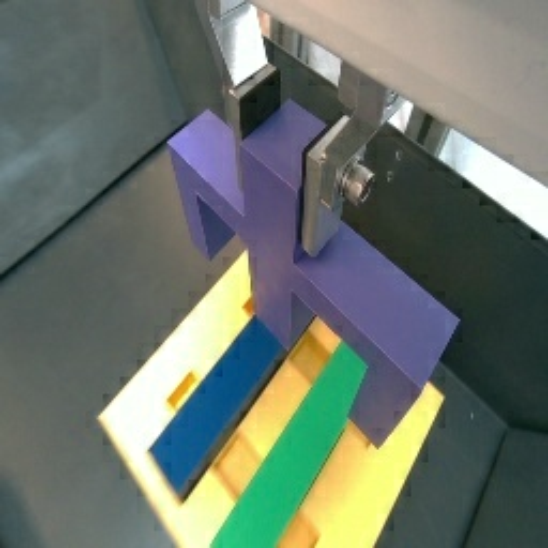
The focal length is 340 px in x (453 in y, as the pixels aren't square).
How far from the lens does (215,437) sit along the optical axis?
273mm

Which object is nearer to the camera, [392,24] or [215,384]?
[392,24]

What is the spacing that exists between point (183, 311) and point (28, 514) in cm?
20.8

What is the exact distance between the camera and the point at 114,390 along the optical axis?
367 millimetres

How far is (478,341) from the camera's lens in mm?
350

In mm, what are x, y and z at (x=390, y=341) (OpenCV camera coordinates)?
(47, 20, 129)

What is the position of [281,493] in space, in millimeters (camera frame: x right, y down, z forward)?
(10, 128, 257)

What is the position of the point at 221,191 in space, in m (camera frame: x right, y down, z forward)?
(-0.023, -0.030, 0.166)

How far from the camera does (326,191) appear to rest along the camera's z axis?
0.114 metres

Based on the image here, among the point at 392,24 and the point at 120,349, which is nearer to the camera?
the point at 392,24

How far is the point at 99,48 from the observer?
1.538ft

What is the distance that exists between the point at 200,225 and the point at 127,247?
0.278m

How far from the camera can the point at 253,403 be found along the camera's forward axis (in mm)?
313

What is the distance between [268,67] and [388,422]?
0.416 ft

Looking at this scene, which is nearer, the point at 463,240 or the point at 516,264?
the point at 516,264

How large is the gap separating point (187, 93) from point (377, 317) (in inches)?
18.39

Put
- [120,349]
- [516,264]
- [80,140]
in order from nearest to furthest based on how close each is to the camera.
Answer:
1. [516,264]
2. [120,349]
3. [80,140]

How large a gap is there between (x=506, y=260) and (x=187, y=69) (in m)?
0.437

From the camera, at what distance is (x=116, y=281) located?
1.385 ft

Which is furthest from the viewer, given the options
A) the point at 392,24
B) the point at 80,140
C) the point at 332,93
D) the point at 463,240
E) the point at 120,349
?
the point at 80,140

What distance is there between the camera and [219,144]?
183mm

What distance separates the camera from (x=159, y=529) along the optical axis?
0.315 metres

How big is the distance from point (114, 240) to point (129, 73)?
19.4 cm
